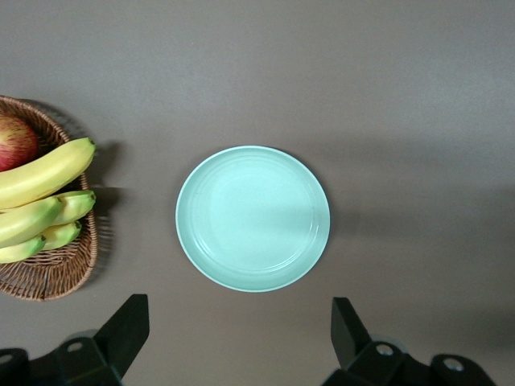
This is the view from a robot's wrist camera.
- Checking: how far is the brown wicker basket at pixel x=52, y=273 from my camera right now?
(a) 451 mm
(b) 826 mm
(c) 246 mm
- (a)
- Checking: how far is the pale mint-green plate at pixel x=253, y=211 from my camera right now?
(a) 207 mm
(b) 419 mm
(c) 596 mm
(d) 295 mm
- (b)
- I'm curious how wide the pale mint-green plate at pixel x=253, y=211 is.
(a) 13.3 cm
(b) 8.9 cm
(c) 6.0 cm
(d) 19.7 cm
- (d)
